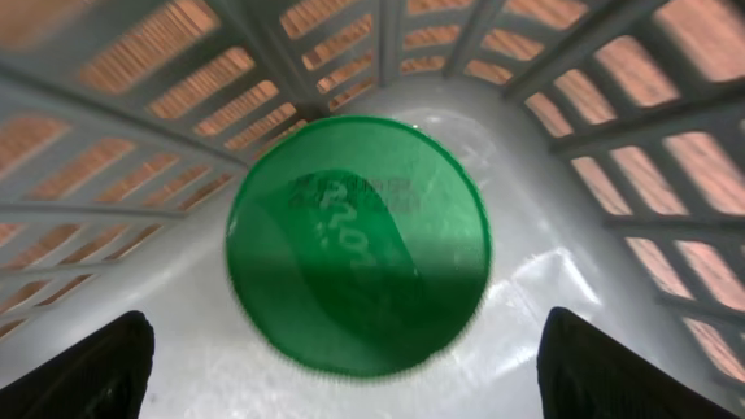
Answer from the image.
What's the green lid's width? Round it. My estimate is 6 cm.
